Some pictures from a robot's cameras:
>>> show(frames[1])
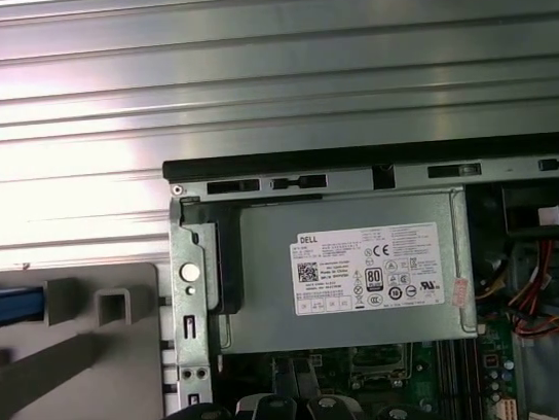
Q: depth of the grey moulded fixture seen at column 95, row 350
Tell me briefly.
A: 36.1cm, roughly.
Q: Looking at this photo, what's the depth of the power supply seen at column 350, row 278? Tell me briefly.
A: Depth: 21.3cm.
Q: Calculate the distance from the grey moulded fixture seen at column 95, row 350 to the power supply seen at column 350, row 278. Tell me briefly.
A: Close to 27.0cm.
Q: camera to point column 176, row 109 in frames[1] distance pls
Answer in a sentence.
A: Its depth is about 38.5cm.
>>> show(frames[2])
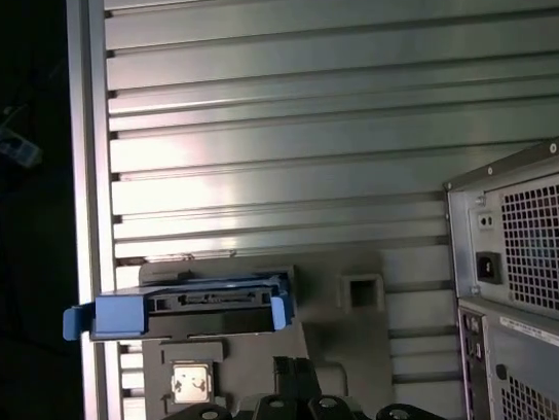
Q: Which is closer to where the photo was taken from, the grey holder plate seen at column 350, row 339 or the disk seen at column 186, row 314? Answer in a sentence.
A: That would be the disk.
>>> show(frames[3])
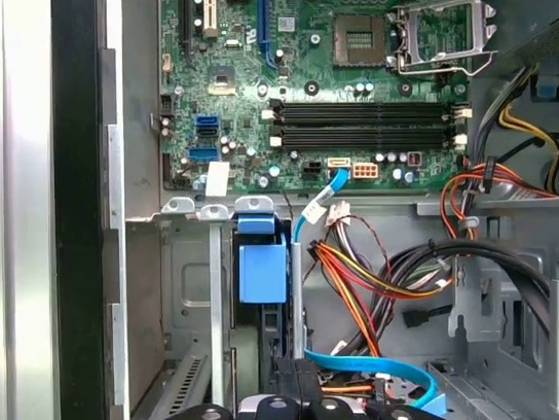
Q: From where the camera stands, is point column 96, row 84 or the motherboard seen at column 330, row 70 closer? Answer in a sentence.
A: Point column 96, row 84 is closer to the camera.
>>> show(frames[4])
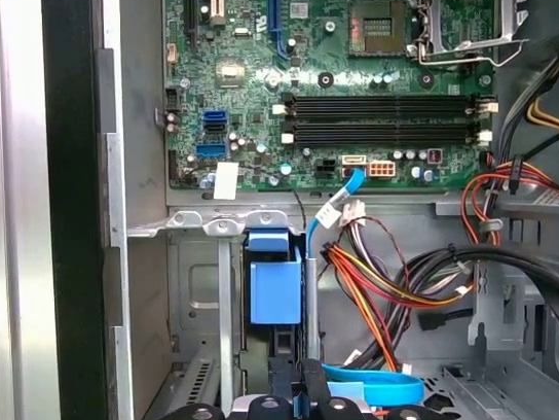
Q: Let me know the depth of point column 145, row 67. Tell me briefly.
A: 26.9cm or so.
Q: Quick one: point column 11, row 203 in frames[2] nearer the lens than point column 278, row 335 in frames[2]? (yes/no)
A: no
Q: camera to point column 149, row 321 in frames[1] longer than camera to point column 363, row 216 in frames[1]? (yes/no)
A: yes
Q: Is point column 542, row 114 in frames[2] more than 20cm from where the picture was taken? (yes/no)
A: yes
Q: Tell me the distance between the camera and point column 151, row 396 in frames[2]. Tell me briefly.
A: Roughly 35.1cm from the viewpoint.
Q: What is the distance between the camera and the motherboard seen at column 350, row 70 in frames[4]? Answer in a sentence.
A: The camera is 30.8cm from the motherboard seen at column 350, row 70 in frames[4].
